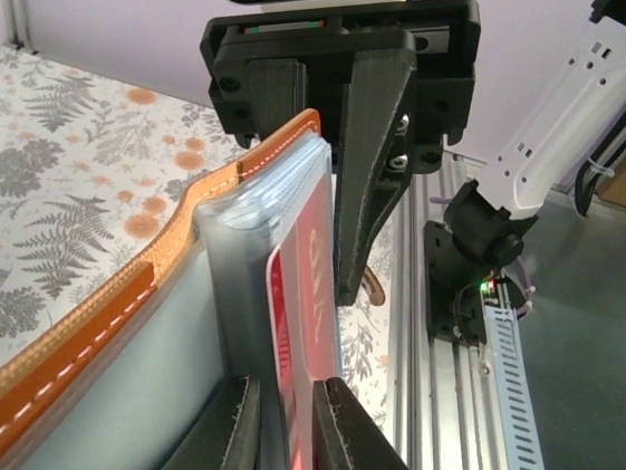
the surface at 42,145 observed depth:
62 cm
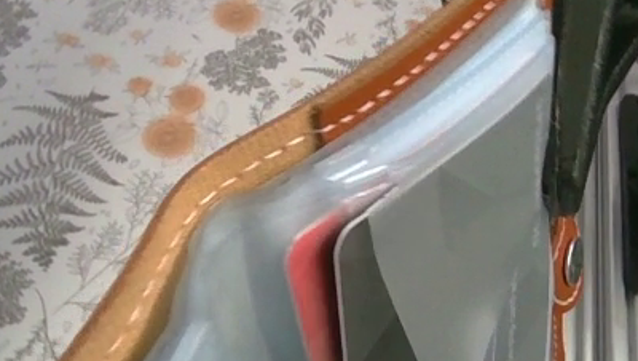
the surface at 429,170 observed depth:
9 cm
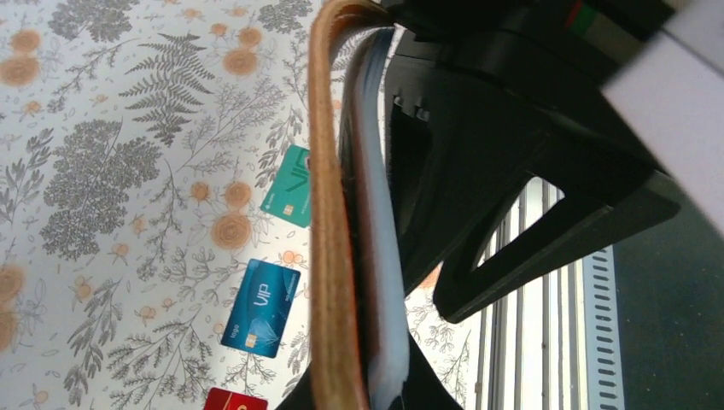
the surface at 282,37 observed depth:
47 cm
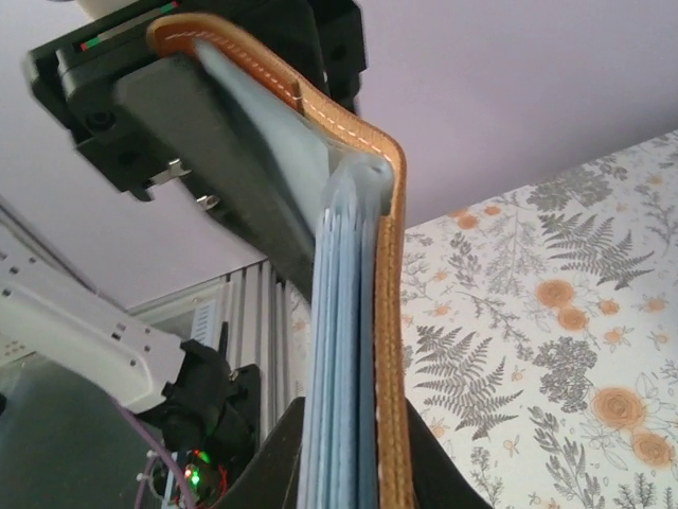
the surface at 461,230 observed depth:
65 cm
